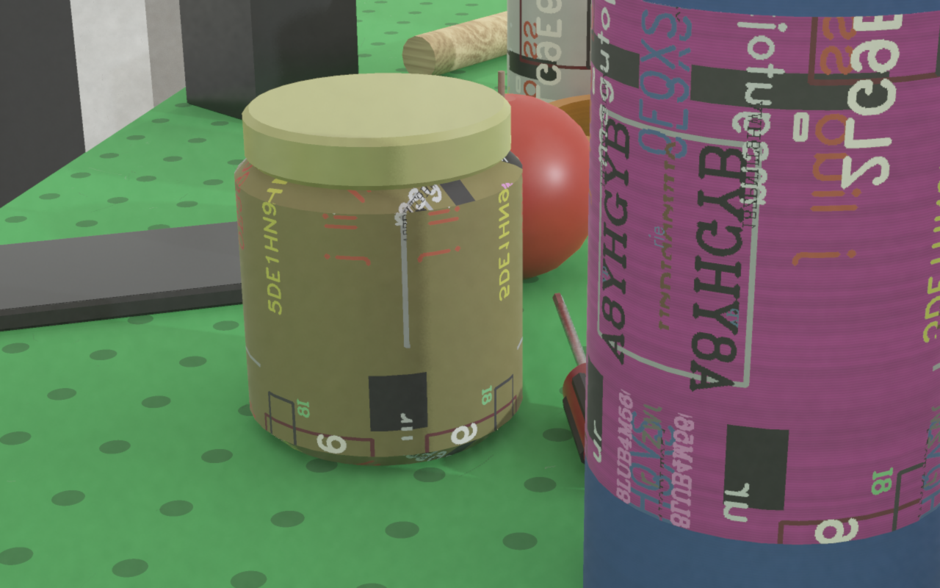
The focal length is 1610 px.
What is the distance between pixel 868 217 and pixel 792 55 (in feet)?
0.123

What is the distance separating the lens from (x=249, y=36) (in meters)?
0.811

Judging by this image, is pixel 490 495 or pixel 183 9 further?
pixel 183 9

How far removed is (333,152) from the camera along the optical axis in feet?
1.432

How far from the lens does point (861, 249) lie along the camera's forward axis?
0.325 metres

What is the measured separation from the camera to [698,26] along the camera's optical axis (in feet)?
1.038

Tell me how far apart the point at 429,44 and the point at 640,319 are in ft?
1.876

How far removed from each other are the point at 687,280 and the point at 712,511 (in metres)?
0.053

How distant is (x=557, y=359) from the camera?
54.3 cm

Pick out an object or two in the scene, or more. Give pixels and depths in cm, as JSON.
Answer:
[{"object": "jar", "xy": [381, 265], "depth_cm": 44.3}]

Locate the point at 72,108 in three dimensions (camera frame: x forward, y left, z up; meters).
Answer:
(2.508, 0.620, 0.289)

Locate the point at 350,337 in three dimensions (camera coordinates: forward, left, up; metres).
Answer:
(0.452, 0.034, -0.012)

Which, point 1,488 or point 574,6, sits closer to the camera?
point 1,488

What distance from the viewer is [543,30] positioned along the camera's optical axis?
0.780 m

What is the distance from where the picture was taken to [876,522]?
1.151ft

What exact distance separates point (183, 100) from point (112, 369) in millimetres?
363

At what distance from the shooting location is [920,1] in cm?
30.9

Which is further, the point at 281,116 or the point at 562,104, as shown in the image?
the point at 562,104
